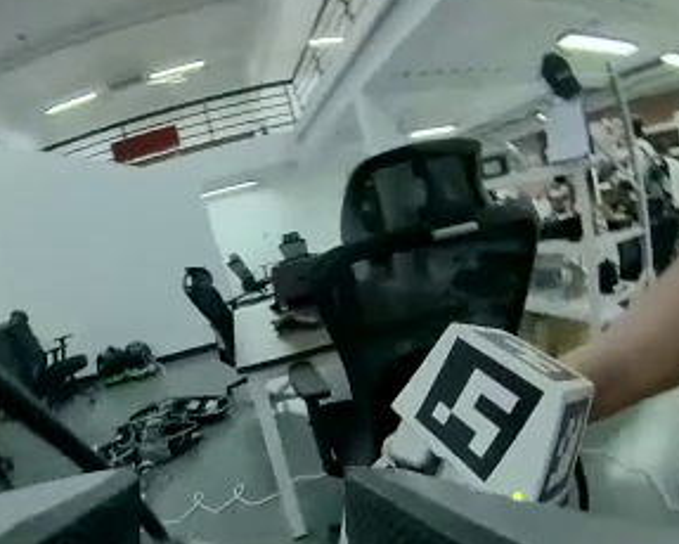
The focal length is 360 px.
### Find the distance between point (311, 72) and the camera. [m] Tell me briefly.
About 5.22 m.

### Find the distance between point (365, 270) and the camera. [m] Tell me briefly.
About 0.67 m.

### Find the distance between point (86, 436) and the camera. [m] Tell me briefly.
About 2.19 m.

